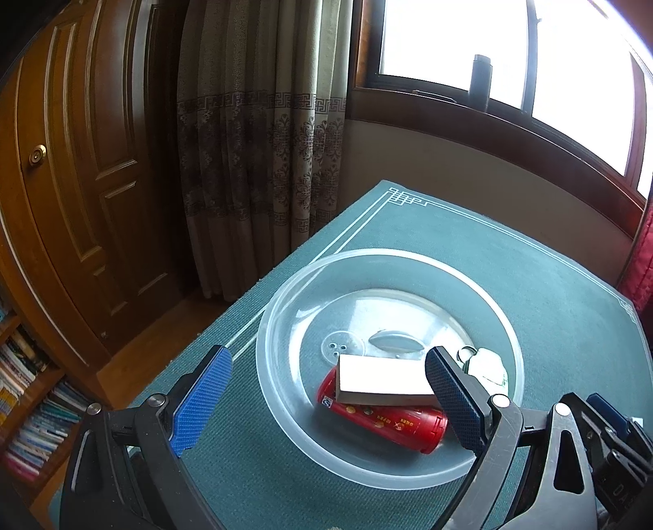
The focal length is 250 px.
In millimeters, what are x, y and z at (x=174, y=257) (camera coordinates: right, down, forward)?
(-711, -88, 1019)

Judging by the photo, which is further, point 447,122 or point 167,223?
point 167,223

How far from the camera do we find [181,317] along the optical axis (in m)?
1.07

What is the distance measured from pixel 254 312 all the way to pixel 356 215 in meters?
0.24

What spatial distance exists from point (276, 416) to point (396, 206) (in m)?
0.40

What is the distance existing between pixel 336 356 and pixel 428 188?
2.139 ft

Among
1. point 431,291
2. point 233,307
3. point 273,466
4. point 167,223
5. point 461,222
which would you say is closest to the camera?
point 273,466

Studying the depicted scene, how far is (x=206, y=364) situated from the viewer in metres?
0.09

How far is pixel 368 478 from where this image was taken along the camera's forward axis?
4.02 inches

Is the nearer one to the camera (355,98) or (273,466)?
(273,466)

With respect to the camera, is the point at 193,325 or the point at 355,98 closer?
the point at 355,98

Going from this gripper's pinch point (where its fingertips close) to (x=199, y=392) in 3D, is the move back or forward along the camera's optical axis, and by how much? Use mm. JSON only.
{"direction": "back", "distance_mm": 52}

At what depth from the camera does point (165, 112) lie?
0.67 metres

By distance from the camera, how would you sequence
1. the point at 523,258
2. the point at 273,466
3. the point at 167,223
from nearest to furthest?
the point at 273,466, the point at 523,258, the point at 167,223

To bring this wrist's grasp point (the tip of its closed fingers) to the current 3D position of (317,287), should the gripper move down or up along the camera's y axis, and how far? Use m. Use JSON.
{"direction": "up", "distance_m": 0.024}

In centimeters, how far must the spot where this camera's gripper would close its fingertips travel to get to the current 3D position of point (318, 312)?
10.5

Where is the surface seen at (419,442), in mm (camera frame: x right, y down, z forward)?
(59, 105, 125)

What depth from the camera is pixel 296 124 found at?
0.62 m

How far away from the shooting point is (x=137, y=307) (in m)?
0.91

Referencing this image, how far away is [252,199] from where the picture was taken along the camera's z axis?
2.703 ft

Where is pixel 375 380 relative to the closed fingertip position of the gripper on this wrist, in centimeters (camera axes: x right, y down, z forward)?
(3.0, 2.9, 1.1)

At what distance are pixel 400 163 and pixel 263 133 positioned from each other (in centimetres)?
43.5

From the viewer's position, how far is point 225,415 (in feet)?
0.50

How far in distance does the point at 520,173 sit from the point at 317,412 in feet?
2.45

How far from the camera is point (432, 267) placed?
0.821 ft

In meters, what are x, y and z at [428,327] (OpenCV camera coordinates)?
(0.100, 0.051, 0.228)

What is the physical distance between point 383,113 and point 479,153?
12.07 inches
